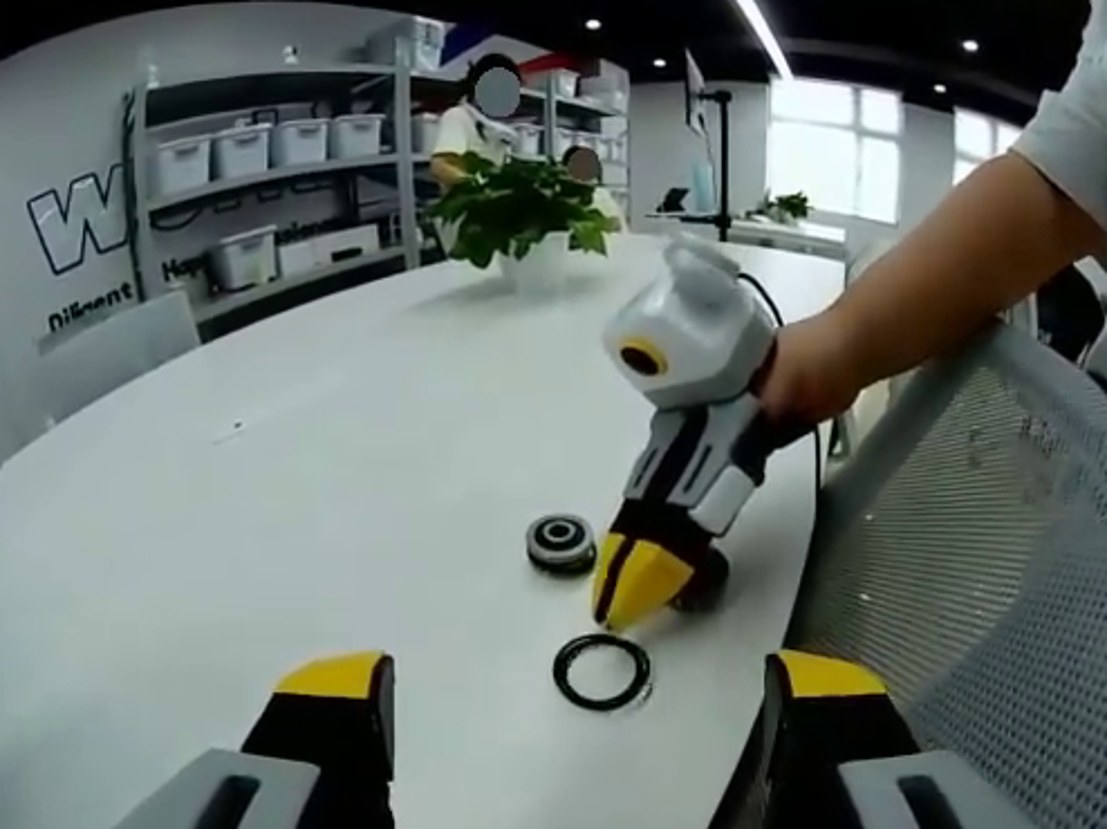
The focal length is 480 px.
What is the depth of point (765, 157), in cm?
450.6
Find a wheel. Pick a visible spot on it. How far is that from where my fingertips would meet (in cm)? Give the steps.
Where the fingertips would meet: at (612, 666), depth ≈ 11.6 cm
Wheel: at (704, 590), depth ≈ 25.2 cm
Forward = object depth - fingertip depth = 25.2 - 11.6 = 13.6 cm
Right of the fingertips ≈ 5.6 cm
Down from the fingertips ≈ 2.3 cm
Total distance = √(forward² + right² + down²) = √(13.6² + 5.6² + 2.3²) = 14.9 cm
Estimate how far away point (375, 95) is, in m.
2.10
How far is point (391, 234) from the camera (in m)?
2.60
